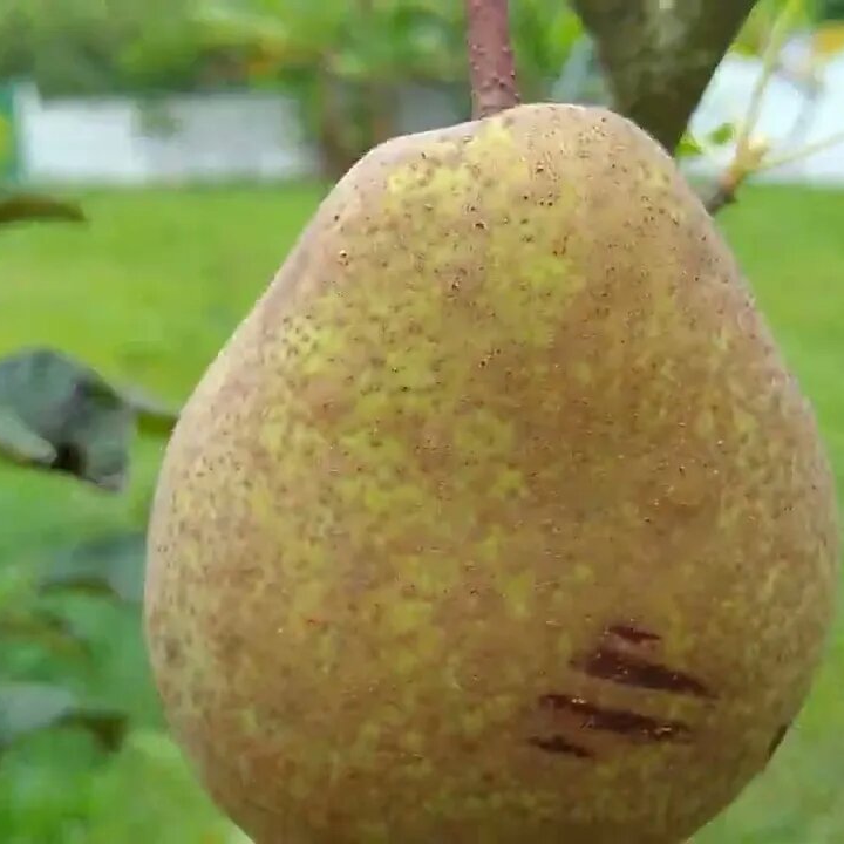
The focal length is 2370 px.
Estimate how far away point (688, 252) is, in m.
0.308
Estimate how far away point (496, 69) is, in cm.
30.9
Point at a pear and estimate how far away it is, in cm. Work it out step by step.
Pixel: (494, 506)
Opposite edges: (386, 837), (620, 116)
Apparent span = √((620 - 386)² + (837 - 116)²) = 758 px
Actual span ≈ 9.6 cm
Depth = focal length × actual span / apparent span = 2370 × 9.6 / 758 = 30.0 cm
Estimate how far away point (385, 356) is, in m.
0.302
